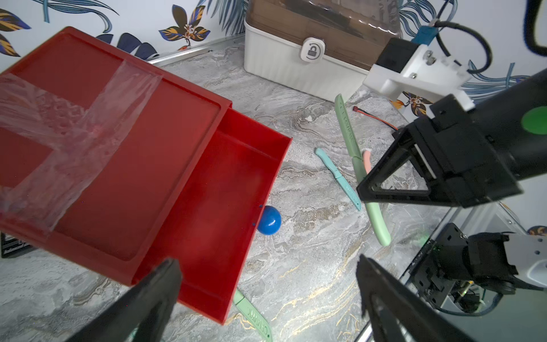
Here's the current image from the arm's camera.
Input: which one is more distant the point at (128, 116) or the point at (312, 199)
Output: point at (312, 199)
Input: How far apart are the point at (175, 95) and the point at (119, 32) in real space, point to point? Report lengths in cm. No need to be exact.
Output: 37
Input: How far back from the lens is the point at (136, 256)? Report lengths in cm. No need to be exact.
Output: 15
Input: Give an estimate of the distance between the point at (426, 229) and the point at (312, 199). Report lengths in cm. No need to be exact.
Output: 30
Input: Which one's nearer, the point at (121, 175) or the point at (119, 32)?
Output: point at (121, 175)
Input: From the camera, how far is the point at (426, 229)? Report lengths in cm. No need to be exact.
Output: 47
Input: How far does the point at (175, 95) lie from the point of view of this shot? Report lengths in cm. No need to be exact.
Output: 21
